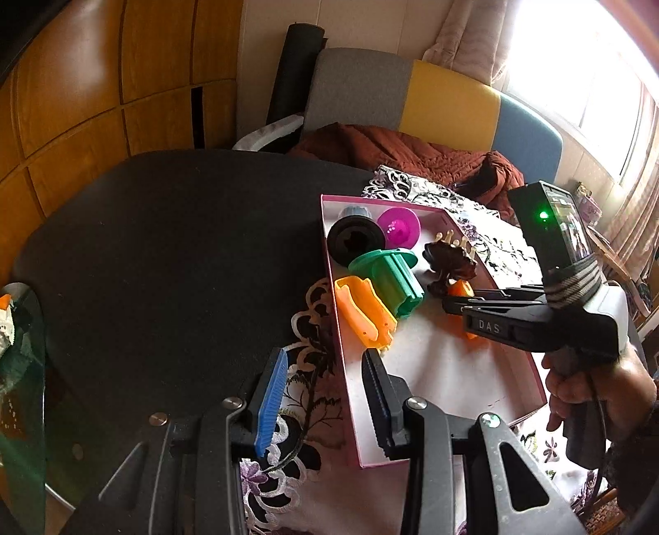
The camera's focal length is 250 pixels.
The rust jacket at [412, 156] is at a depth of 67.5 centimeters.
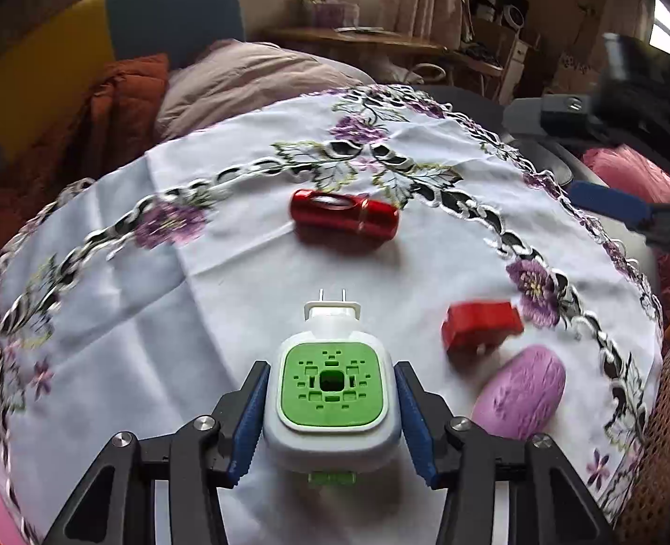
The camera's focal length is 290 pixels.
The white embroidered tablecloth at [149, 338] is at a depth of 13.9 centimeters.
